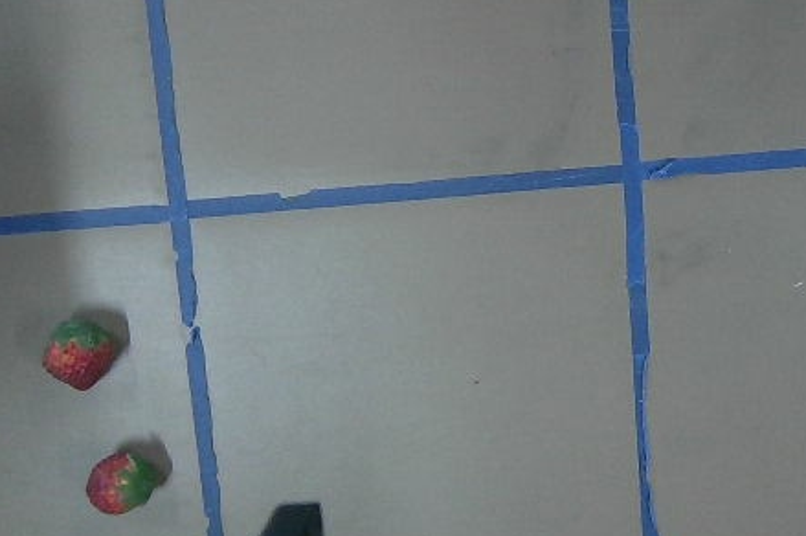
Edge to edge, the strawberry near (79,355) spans 3.0 cm.
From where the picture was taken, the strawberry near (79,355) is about 43.1 cm away.
